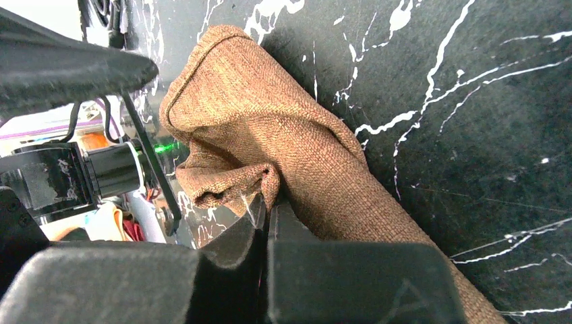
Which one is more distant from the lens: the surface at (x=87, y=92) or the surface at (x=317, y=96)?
the surface at (x=317, y=96)
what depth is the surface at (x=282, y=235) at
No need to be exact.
approx. 9 cm
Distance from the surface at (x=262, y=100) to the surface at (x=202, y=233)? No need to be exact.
approx. 21 cm
